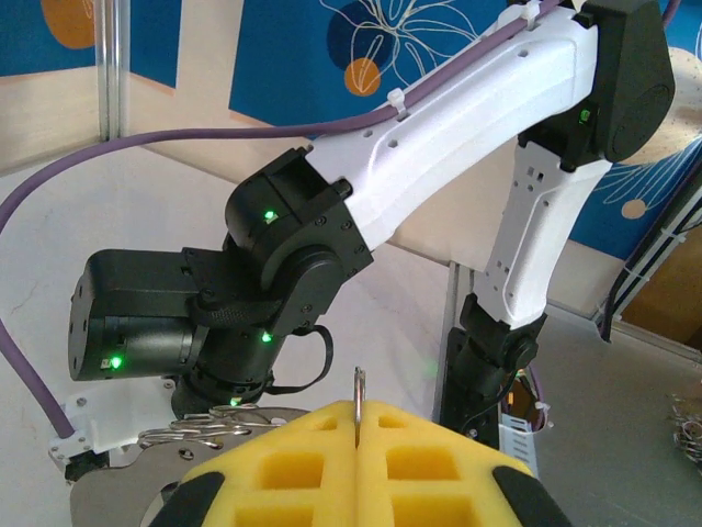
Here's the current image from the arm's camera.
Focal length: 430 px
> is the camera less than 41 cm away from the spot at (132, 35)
Nope
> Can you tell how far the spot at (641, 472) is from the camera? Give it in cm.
52.5 cm
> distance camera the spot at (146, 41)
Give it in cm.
78.5 cm
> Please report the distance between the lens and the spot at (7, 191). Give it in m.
0.619 m
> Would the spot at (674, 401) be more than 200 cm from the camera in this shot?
Nope
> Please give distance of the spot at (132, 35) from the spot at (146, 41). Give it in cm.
3.0 cm
